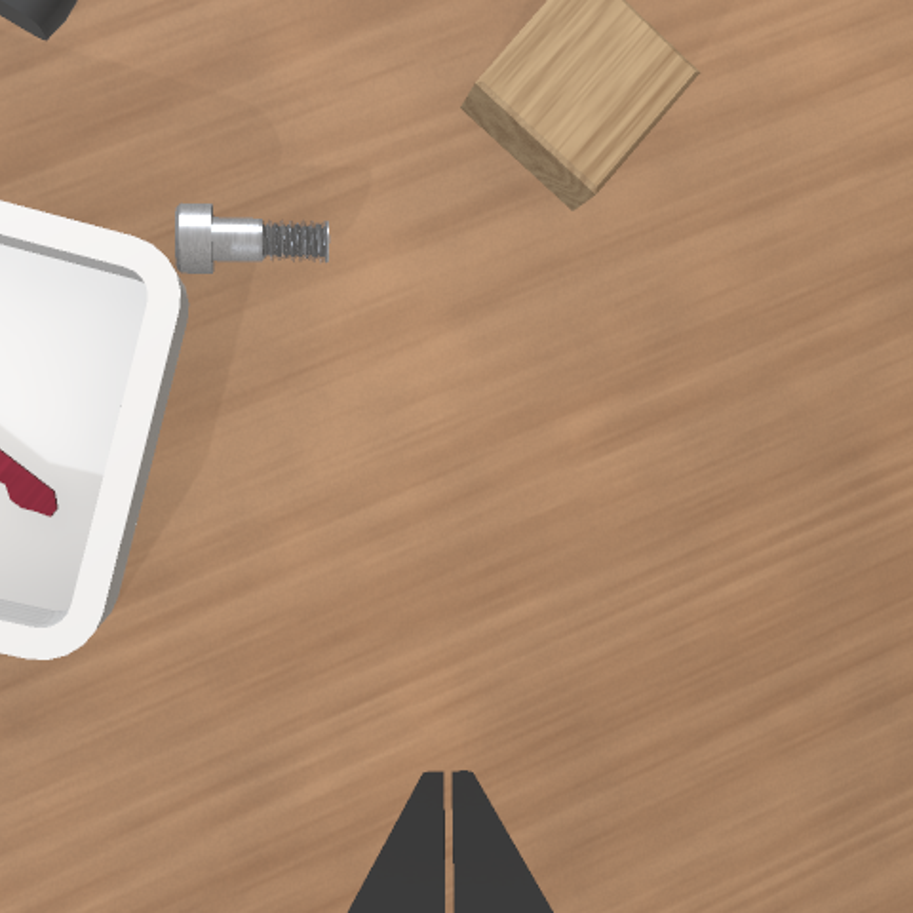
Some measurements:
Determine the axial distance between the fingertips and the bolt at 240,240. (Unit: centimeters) 12.7 cm
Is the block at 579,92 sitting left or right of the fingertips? right
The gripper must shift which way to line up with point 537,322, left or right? right
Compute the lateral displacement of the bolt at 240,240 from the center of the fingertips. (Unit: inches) 1.8 in to the left
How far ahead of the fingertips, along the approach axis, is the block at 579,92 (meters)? 0.133 m
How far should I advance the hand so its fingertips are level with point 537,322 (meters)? 0.146 m
